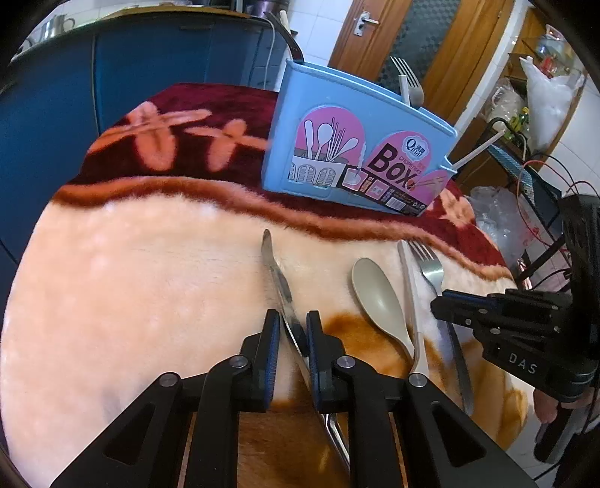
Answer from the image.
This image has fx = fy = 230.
Pixel <343, 110> appears at a camera distance of 13 centimetres.
From pixel <487, 279> to the blue utensil box at <359, 149> it is 22 centimetres.
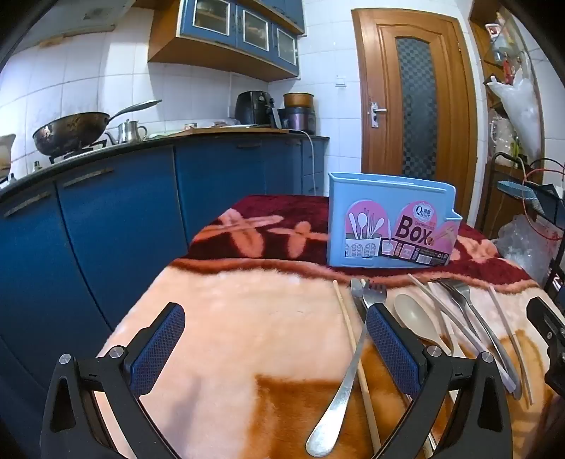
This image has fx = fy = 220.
Pixel <352, 86> appears at a camera distance of 121 centimetres.
From the pale wooden chopstick at <353, 353> to the beige plastic spoon at <416, 323> it is 6 centimetres.
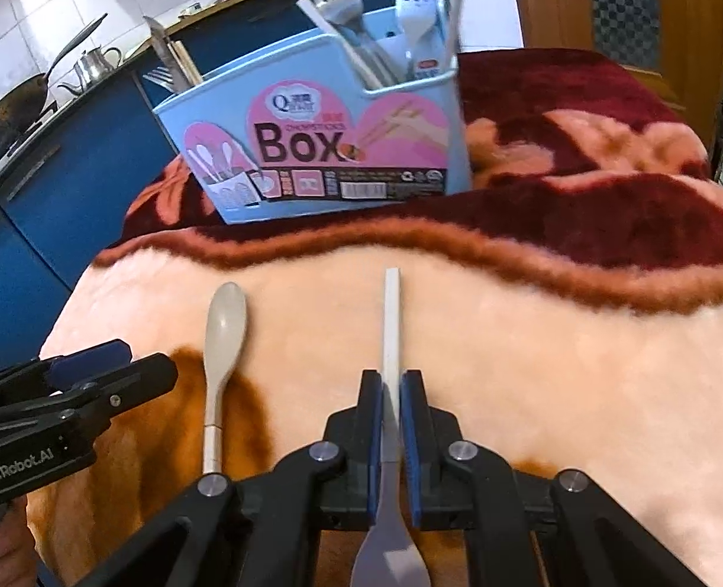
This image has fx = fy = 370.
Pixel <185, 385> appears at a camera distance of 17 centimetres.
From the white fork at <391, 470> to the beige spoon at <224, 340> it is 10 centimetres.
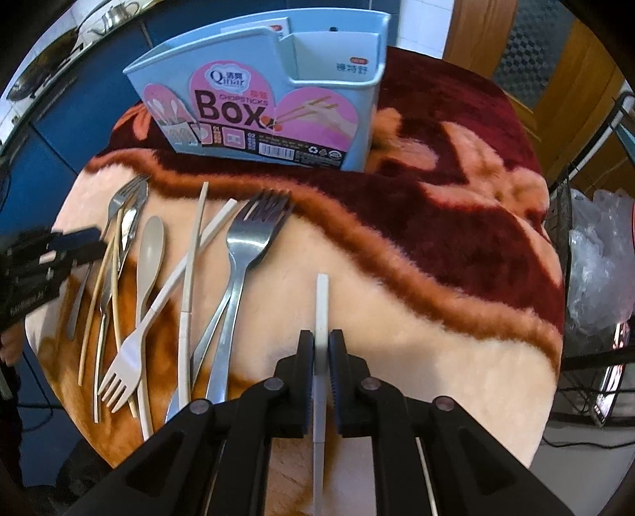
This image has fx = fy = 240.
The white chopstick at <322, 306> appears at a camera distance of 13 centimetres.
From the white chopstick at <322, 306> to the box at <278, 91> it is 12 centimetres.
